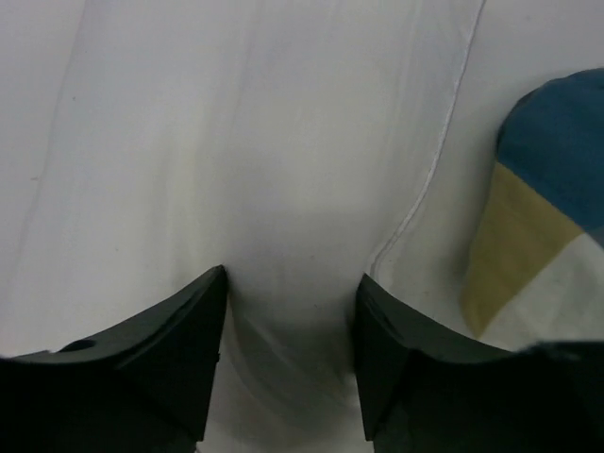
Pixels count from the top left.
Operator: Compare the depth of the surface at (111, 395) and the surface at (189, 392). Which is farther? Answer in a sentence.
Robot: Of the surface at (111, 395) and the surface at (189, 392), the camera is farther from the surface at (189, 392).
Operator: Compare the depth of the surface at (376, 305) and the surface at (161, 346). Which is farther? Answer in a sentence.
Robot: Of the surface at (376, 305) and the surface at (161, 346), the camera is farther from the surface at (376, 305).
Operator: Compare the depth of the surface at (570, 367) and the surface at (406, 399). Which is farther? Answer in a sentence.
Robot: Of the surface at (570, 367) and the surface at (406, 399), the camera is farther from the surface at (406, 399).
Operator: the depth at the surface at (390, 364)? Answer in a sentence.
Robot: From the viewpoint of this photo, the surface at (390, 364) is 7.9 cm away.
